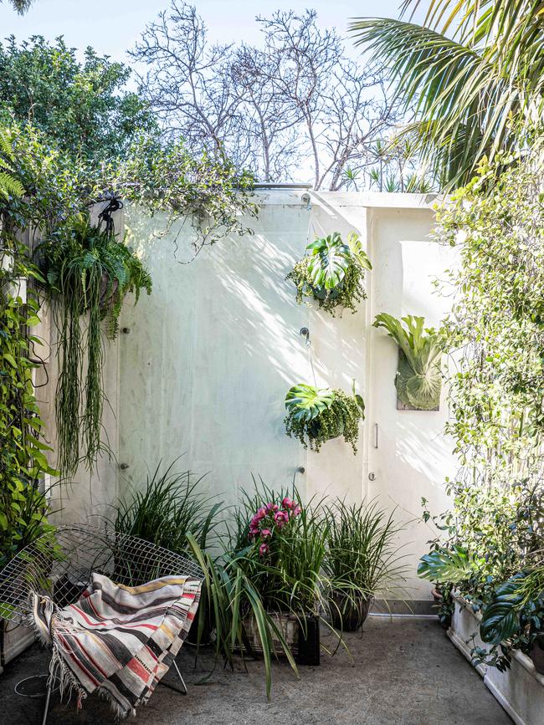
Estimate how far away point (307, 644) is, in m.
3.062
